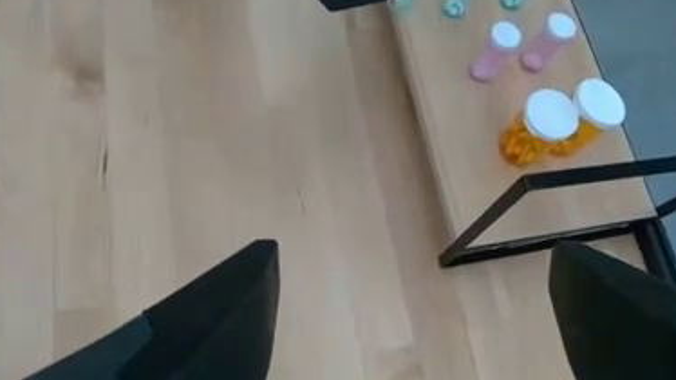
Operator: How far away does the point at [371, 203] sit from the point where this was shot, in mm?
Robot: The point at [371, 203] sits about 537 millimetres away.
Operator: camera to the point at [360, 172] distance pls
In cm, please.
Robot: Close to 54.7 centimetres.
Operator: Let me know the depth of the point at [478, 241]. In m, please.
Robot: It's 0.490 metres away.
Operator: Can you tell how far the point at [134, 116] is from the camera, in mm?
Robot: Maybe 534 millimetres.
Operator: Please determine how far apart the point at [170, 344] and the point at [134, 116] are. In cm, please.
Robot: About 50.2 centimetres apart.
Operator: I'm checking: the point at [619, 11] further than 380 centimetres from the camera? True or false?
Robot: false
